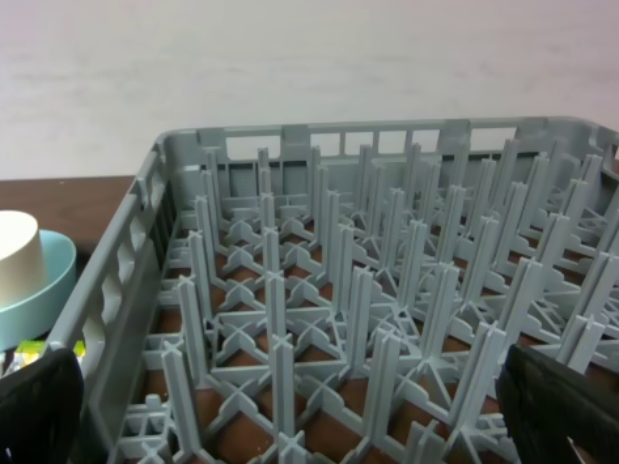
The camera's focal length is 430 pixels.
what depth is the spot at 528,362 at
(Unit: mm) Approximately 89mm.
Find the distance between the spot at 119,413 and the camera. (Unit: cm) Approximately 24.6cm.
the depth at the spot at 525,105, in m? Approximately 0.614m.
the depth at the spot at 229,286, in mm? Approximately 363mm.
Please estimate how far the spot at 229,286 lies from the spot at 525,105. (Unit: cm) Approximately 50.2cm.
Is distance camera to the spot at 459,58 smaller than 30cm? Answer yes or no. No.
